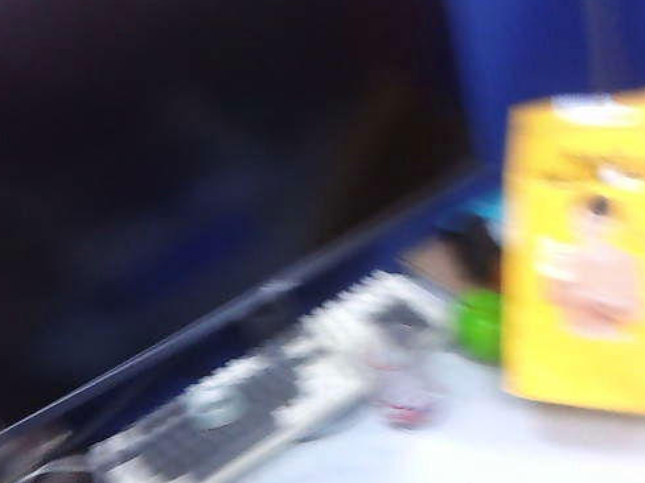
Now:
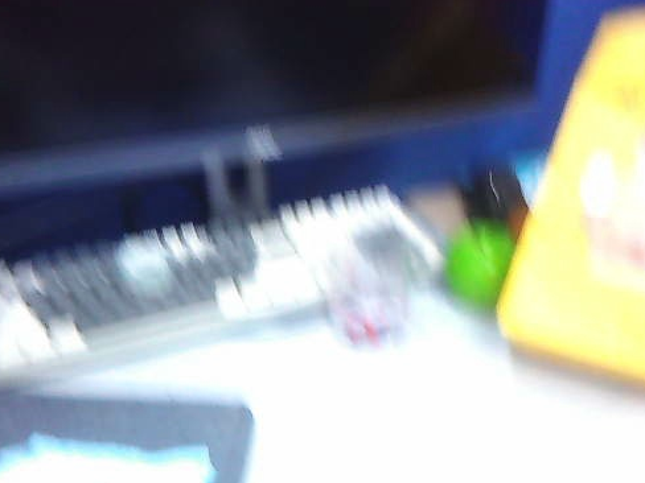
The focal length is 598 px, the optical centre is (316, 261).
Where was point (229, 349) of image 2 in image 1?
[305, 459]
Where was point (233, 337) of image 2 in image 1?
[305, 447]
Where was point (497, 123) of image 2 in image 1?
hidden
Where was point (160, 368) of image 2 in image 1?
out of view
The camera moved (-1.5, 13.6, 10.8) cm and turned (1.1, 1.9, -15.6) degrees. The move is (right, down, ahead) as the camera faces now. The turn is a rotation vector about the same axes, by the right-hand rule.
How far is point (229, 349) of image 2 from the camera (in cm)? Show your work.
Same point in image 1: (305, 459)
Lens distortion: small
Corrected for the turn = (305, 459) rotated by (-1.1, -1.9, 15.6) degrees = (230, 459)
Shift in y = 459 − 349 = 110 px
Pixels from centre = 459 − 261 = 198 px
Depth = (focal length × move down − pixels from centre × move ahead) ÷ shift = (598 × 13.6 − 198 × 10.8) ÷ 110 = (8132.8 − 2138.4) ÷ 110 = 5994.4 ÷ 110 = 54.5 cm
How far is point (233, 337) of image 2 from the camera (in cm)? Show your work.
Same point in image 1: (305, 447)
Lens distortion: small
Corrected for the turn = (305, 447) rotated by (-1.1, -1.9, 15.6) degrees = (234, 447)
Shift in y = 447 − 337 = 110 px
Pixels from centre = 447 − 261 = 186 px
Depth = (focal length × move down − pixels from centre × move ahead) ÷ shift = (598 × 13.6 − 186 × 10.8) ÷ 110 = (8132.8 − 2008.8) ÷ 110 = 6124 ÷ 110 = 55.7 cm
